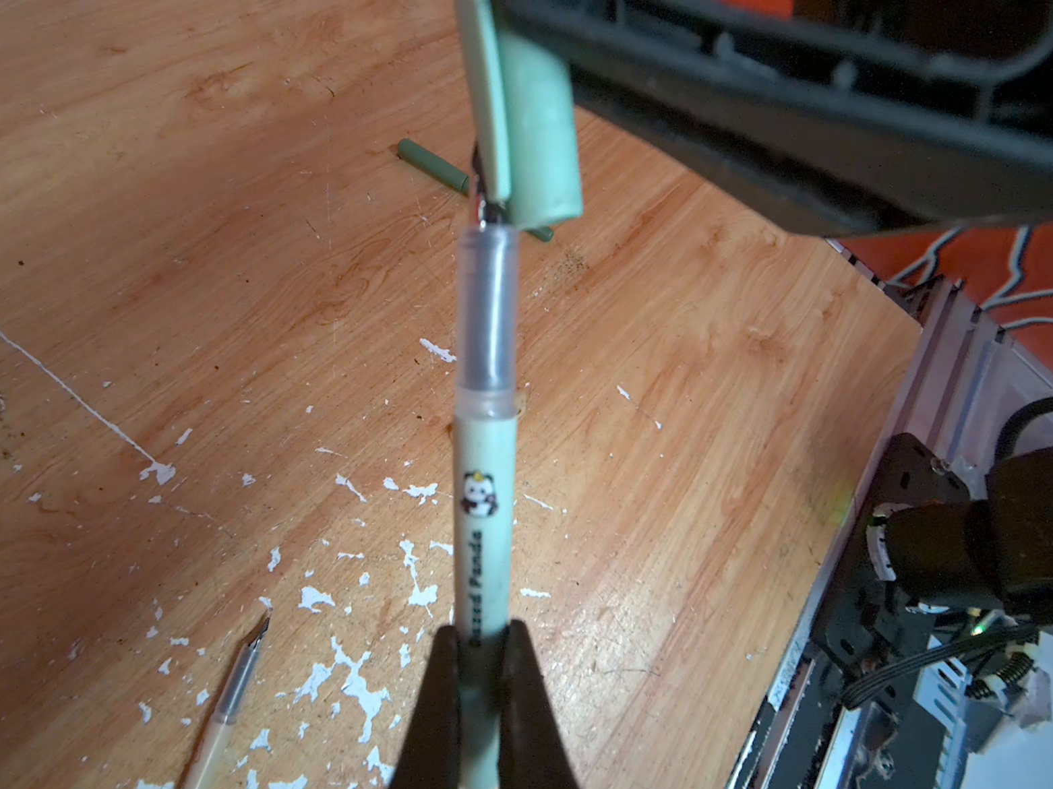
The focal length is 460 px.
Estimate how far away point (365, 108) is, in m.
0.37
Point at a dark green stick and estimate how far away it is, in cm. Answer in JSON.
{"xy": [432, 163], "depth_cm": 35.9}
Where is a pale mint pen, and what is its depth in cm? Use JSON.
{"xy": [484, 524], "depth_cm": 7.8}
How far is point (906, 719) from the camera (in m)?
0.30
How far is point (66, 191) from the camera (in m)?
0.29
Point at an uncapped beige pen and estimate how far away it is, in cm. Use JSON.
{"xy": [236, 699], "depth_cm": 22.0}
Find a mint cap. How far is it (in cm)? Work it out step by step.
Position in the image: (540, 125)
Edge pixels: (472, 118), (573, 101)
Apparent span = √((573 - 472)² + (118 - 101)²) = 102 px
Real span ≈ 1.6 cm
Distance from the camera = focal length · real span / apparent span = 460 · 1.6 / 102 = 7.2 cm
